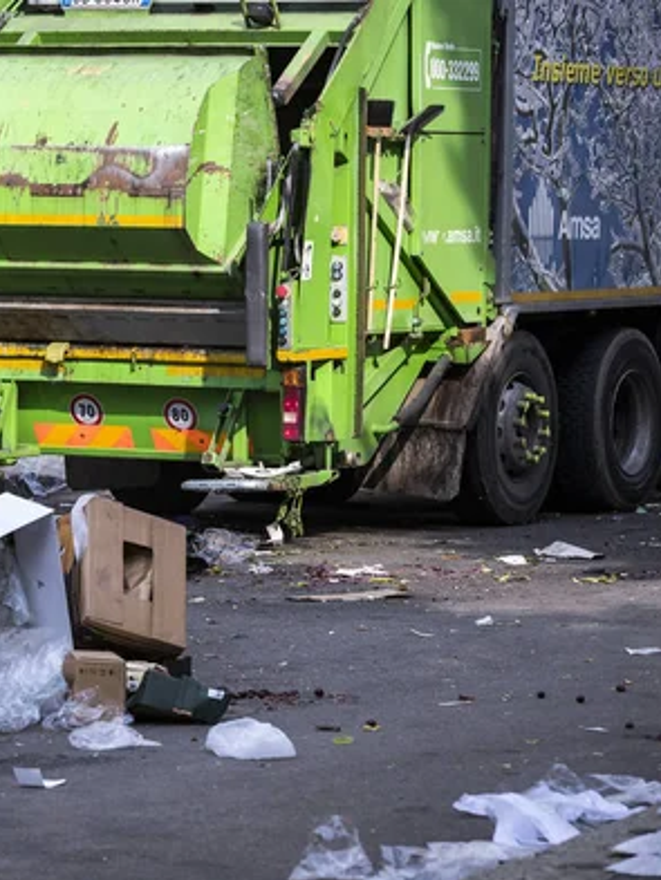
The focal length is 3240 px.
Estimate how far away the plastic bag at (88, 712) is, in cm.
969.2
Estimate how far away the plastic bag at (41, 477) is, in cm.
1805.3
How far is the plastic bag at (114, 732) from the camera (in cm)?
937.2
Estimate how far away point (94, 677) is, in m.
9.805
